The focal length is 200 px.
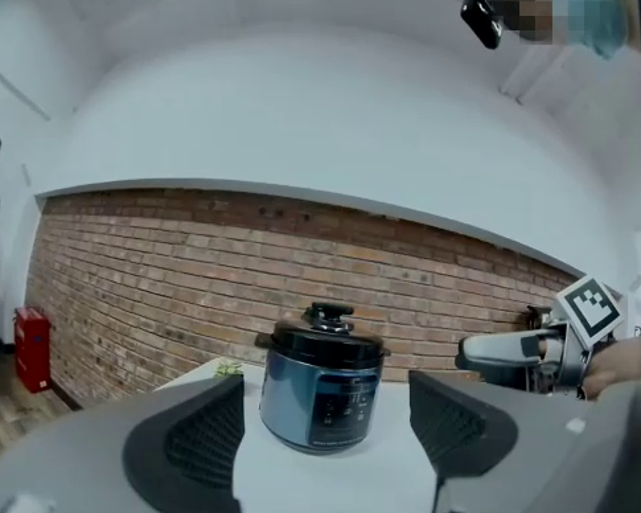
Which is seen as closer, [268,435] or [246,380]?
[268,435]

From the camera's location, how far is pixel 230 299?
29.47 inches

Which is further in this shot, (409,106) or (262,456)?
(409,106)

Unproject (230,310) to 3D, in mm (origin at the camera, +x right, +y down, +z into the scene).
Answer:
(-359, 207, 739)

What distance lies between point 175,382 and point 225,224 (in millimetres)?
641

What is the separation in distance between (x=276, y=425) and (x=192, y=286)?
2.261 ft

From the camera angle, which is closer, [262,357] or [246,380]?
[246,380]

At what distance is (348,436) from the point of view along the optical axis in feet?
0.841

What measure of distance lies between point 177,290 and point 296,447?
30.78 inches

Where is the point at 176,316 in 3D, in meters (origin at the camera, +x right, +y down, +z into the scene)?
(-0.617, 0.243, 0.726)

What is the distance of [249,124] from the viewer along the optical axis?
797mm

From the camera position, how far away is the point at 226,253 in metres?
0.795

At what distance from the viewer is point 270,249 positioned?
801 mm

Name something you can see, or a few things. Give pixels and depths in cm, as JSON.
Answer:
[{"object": "cooker", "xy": [321, 386], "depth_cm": 27.0}]

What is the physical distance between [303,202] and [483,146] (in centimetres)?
98.6

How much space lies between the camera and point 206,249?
799 mm

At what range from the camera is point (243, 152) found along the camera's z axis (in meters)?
0.758

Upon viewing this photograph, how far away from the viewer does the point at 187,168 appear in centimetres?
74.5
